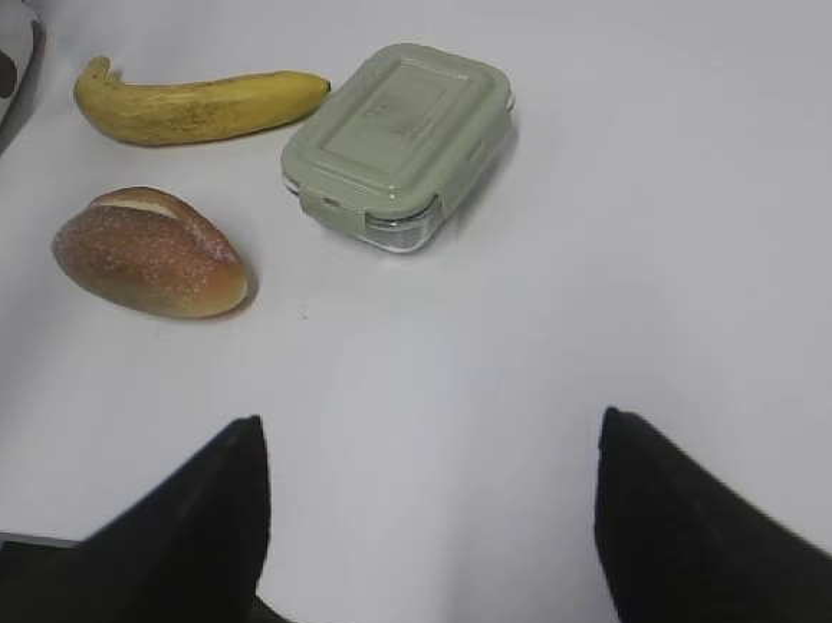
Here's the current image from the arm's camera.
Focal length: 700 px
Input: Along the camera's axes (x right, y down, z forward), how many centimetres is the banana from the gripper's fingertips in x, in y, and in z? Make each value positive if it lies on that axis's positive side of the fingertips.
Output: -15.7, -16.5, 35.5
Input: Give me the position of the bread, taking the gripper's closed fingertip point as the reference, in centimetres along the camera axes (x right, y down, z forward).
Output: -15.5, -6.1, 24.9
